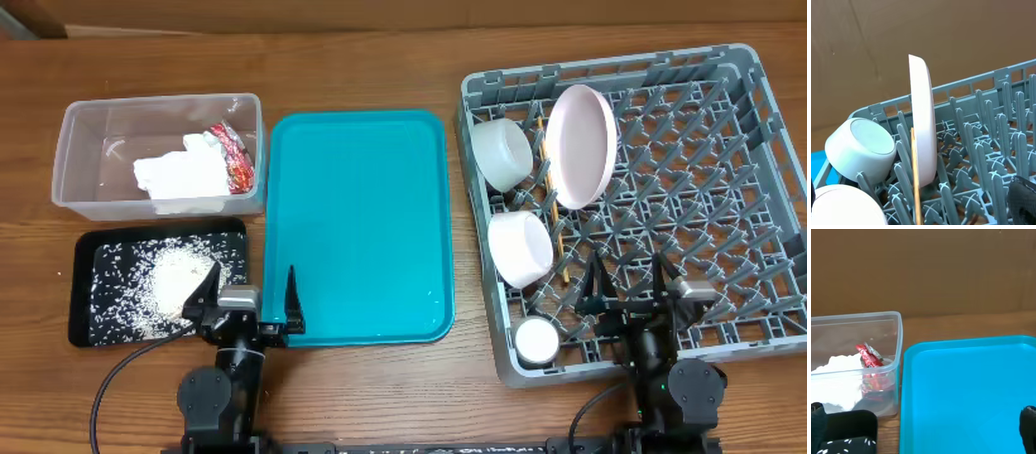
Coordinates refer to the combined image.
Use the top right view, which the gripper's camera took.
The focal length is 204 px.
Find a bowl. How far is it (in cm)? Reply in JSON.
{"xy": [861, 150], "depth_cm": 29.4}
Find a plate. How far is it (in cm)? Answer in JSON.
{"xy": [921, 119], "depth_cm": 19.5}
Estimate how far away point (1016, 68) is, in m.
0.42
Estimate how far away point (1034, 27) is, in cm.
50.8
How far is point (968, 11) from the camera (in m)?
0.51
